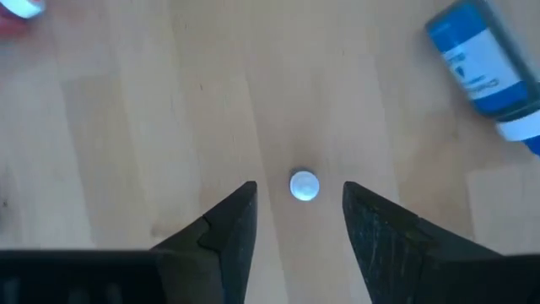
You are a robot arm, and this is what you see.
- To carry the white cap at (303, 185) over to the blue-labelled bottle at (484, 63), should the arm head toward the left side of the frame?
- No
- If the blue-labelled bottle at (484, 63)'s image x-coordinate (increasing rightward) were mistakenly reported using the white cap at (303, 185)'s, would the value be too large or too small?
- Too small
